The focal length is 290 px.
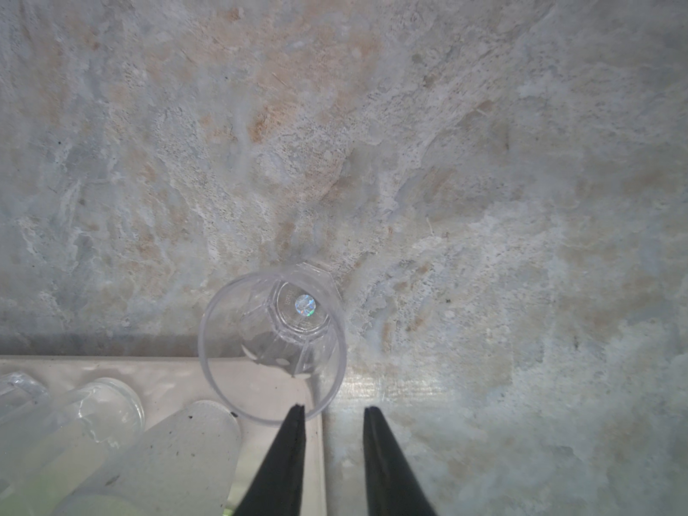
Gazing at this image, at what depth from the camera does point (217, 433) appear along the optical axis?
182 millimetres

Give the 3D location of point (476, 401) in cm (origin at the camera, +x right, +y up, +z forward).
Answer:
(8.6, -8.8, 19.1)

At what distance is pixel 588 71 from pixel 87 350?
1.197ft

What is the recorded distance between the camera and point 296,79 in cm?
17.3

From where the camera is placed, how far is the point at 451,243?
0.179m

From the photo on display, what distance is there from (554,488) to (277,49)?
0.314 m

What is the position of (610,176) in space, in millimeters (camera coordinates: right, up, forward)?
(148, 43, 166)

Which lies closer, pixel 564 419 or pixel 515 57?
pixel 515 57

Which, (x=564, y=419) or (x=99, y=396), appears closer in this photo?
(x=564, y=419)

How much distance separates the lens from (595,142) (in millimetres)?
164

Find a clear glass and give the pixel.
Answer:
(271, 344)

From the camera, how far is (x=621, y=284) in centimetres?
17.3

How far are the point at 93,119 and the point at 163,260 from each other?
3.88 inches

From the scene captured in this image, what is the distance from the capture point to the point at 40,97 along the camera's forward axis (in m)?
0.188

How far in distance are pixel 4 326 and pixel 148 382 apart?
0.126 m

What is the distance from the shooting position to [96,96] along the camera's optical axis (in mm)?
185

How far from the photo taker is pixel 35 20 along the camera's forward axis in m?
0.181

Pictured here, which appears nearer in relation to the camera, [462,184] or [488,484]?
[462,184]
